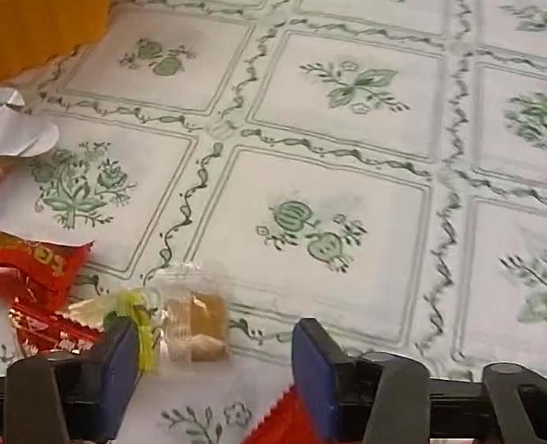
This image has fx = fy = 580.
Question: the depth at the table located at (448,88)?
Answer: 27.0 centimeters

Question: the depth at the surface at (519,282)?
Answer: 20.6 centimeters

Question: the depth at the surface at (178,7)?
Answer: 31.2 centimeters

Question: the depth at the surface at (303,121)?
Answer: 25.6 centimeters

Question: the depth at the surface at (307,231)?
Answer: 22.1 centimeters

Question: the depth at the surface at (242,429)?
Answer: 17.5 centimeters

